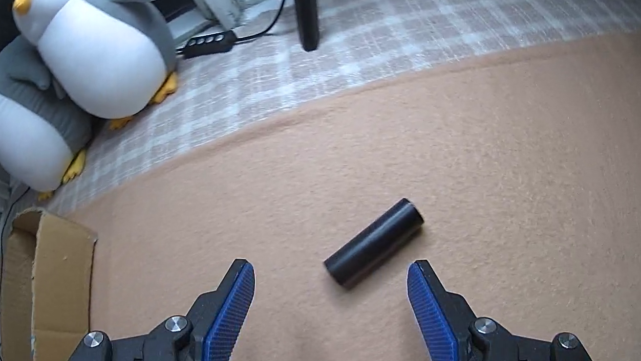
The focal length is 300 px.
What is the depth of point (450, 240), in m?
0.143
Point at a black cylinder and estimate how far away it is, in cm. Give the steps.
Location: (400, 223)
Endpoints: (333, 277), (417, 211)
Span in the image = sqrt((417 - 333)^2 + (277 - 211)^2) = 107 px
Physical span: about 5.1 cm
Depth = focal length * physical span / span in the image = 300 * 5.1 / 107 = 14.3 cm
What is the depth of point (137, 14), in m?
0.199
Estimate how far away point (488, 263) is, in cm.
13.3
